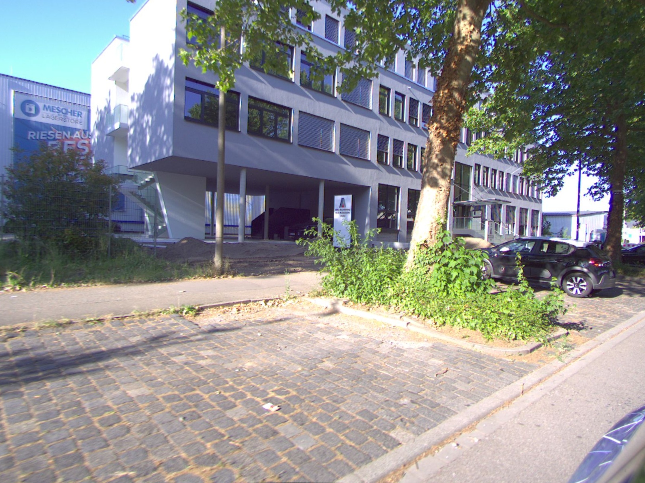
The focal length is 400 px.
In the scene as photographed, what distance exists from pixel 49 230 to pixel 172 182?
13.3 meters

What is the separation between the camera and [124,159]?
78.3 ft

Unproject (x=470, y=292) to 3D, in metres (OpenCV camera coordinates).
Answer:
(2.31, 0.77, 6.46)

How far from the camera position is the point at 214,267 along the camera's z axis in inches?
377

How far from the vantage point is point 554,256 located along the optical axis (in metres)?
11.4

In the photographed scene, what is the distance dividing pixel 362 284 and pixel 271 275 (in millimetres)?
3557

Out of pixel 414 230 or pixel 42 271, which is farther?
pixel 42 271

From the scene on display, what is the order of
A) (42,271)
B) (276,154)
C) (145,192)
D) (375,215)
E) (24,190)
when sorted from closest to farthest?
(42,271) < (24,190) < (276,154) < (145,192) < (375,215)

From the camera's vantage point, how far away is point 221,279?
9.08 meters

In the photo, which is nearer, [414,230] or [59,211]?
[414,230]

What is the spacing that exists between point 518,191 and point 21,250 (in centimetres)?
4542

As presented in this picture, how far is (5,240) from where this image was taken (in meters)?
7.82

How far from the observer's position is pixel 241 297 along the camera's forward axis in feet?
23.8

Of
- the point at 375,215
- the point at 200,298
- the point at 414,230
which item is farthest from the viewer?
the point at 375,215

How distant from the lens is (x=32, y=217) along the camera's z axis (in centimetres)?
1007

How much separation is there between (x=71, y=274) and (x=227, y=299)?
4.23 meters

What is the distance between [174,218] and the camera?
23212 mm

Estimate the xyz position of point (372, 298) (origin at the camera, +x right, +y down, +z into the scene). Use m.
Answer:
(0.87, 0.96, 7.12)

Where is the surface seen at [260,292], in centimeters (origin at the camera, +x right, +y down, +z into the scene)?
(-124, 97, 789)

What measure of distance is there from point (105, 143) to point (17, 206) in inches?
652

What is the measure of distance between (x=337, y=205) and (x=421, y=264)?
12896mm

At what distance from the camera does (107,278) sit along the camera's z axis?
313 inches

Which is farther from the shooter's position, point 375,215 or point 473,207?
point 473,207
